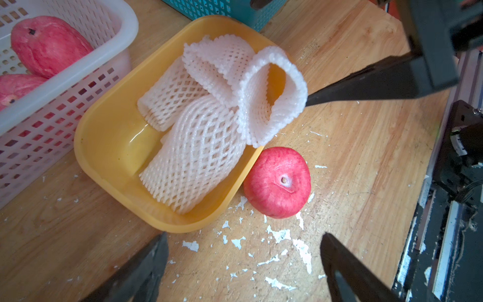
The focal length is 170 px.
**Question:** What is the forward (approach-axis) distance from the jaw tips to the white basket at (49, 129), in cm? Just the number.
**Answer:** 8.8

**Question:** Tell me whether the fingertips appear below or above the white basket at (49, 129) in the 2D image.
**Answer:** below

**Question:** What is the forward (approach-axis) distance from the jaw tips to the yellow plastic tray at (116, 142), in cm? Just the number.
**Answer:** 12.3

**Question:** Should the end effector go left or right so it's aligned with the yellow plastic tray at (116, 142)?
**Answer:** left

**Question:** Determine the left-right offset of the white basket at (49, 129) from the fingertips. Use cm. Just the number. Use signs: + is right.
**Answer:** -18.6

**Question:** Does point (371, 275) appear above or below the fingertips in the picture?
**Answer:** below

